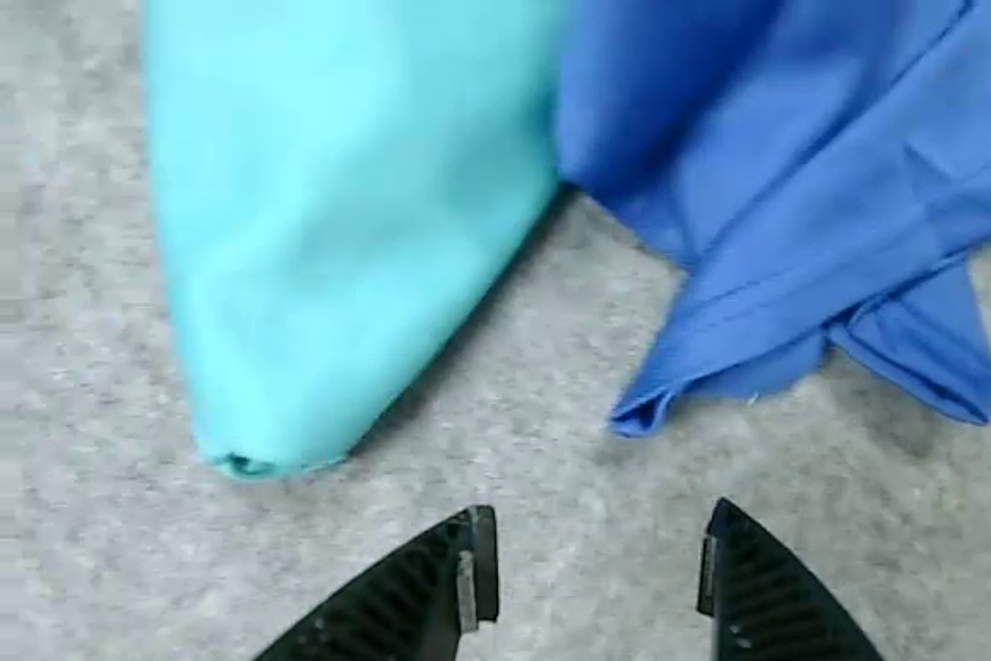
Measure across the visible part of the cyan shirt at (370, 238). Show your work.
Actual size ≈ 8.2 cm
Endpoints: (160, 238), (522, 238)
Apparent size = 522 − 160 = 362 px
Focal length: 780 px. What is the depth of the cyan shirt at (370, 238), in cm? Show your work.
Depth = focal length × actual size / apparent size = 780 × 8.2 / 362 = 17.7 cm
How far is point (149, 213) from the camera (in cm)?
20.3
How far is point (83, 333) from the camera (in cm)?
20.8
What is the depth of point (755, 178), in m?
0.177
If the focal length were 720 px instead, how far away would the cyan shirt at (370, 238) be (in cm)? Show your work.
Depth = focal length × actual size / apparent size = 720 × 8.2 / 362 = 16.3 cm
